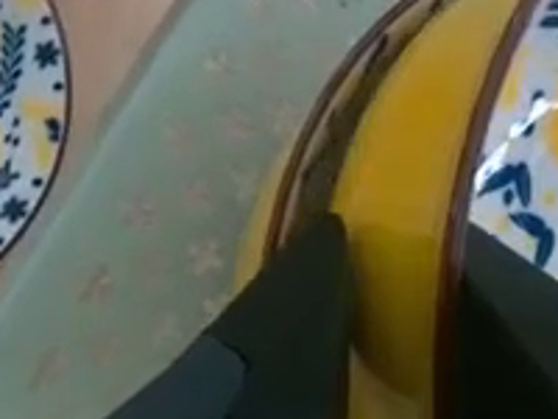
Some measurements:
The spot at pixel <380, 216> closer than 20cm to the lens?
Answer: Yes.
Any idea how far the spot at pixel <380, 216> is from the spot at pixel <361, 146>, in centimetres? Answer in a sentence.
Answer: Between the spot at pixel <380, 216> and the spot at pixel <361, 146>, the distance is 1.3cm.
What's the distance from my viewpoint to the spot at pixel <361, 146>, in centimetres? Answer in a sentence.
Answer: The z-distance from the camera to the spot at pixel <361, 146> is 10.4cm.
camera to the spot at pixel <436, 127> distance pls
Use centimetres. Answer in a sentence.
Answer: Looking through the camera, the spot at pixel <436, 127> is about 9.2cm away.
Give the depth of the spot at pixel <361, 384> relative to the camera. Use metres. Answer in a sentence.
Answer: The spot at pixel <361, 384> appears at a camera distance of 0.096m.
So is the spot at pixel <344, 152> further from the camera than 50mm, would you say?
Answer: Yes.
